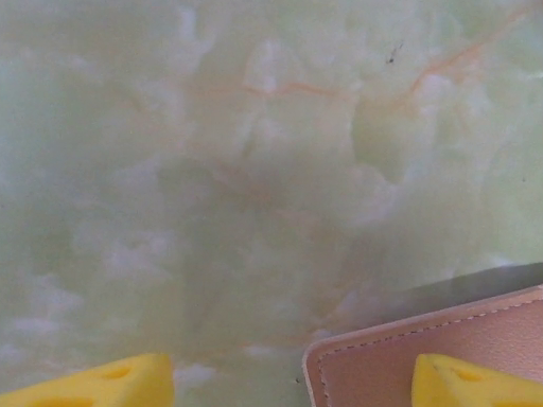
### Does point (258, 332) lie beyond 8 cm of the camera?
Yes.

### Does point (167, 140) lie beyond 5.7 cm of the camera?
Yes.

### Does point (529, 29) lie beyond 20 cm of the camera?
No.

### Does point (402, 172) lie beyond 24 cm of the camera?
No.

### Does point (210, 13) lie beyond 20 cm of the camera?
No.

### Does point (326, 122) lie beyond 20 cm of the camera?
No.

